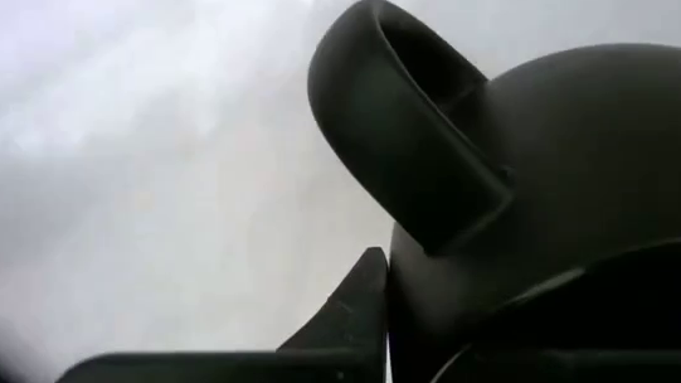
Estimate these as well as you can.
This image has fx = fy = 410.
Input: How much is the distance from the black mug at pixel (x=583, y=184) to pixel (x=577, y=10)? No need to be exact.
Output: About 180 millimeters, straight-line.
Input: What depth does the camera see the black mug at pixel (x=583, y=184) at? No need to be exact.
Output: Around 63 millimeters.
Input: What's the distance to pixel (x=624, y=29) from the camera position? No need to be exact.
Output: 201 millimeters, roughly.
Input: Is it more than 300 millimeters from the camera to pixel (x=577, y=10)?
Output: no
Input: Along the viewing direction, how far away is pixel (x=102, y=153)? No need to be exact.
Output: That's 220 millimeters.
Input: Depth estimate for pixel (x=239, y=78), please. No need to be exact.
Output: Approximately 207 millimeters.
